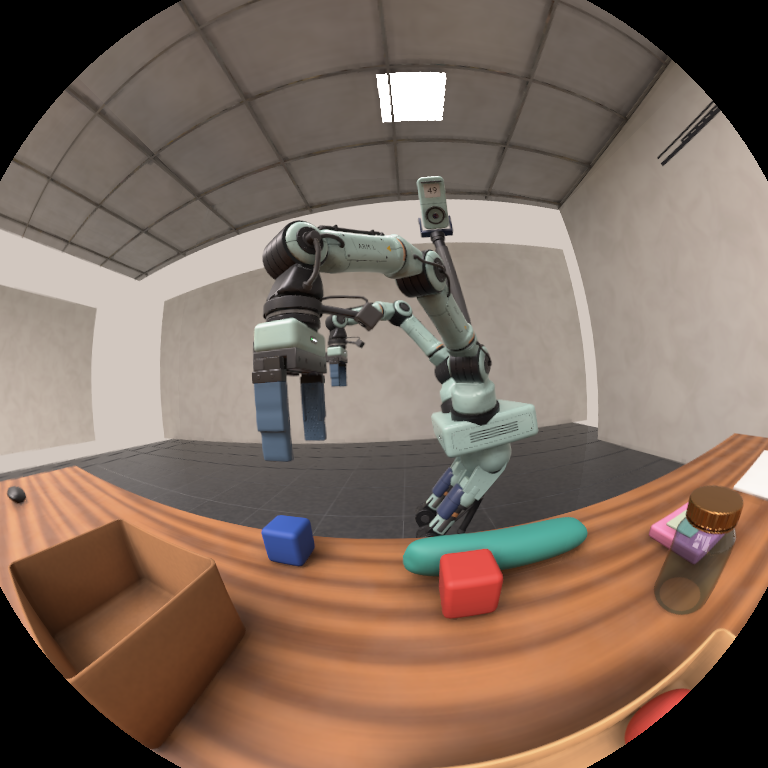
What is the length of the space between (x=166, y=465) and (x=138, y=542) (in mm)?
4149

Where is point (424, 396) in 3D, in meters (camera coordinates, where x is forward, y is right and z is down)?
(4.520, 0.706, 0.218)

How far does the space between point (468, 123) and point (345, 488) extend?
4.036m

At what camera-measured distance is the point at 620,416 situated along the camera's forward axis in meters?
2.325

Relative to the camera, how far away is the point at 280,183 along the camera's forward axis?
249.7 cm

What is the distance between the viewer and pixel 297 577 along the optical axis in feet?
0.740

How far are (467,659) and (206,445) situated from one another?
5.818 meters

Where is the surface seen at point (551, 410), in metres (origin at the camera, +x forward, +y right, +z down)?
(4.296, 3.212, 0.508)

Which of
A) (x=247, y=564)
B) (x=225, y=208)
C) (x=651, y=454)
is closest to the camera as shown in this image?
(x=247, y=564)

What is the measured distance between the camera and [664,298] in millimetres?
1420

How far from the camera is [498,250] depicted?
441.2 centimetres

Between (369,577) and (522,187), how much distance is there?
4.342m

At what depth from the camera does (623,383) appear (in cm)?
226.3

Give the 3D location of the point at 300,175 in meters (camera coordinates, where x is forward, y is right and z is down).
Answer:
(2.429, -1.045, -2.610)

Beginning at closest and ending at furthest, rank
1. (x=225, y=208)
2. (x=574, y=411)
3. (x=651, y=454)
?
(x=651, y=454) → (x=225, y=208) → (x=574, y=411)

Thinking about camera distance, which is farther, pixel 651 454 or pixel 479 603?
pixel 651 454

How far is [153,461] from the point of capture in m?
2.925

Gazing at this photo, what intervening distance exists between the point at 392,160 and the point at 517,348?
3721 millimetres

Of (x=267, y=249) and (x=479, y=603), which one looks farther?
(x=267, y=249)

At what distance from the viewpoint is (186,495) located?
1.924m

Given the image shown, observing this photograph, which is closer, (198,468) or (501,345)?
(198,468)

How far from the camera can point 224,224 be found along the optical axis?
3033mm

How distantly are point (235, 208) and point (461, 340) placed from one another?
398.3 cm
